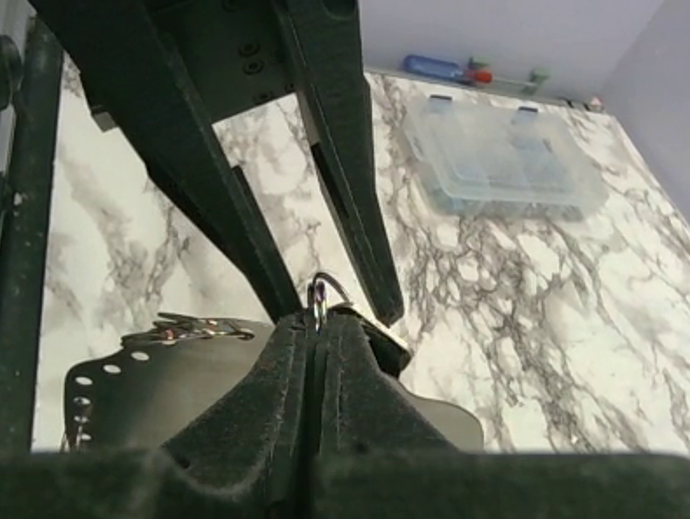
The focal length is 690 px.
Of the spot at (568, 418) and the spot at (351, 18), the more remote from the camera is the spot at (568, 418).
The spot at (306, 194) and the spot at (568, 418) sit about 30 cm from each other.
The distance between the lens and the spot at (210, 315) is 51 cm.
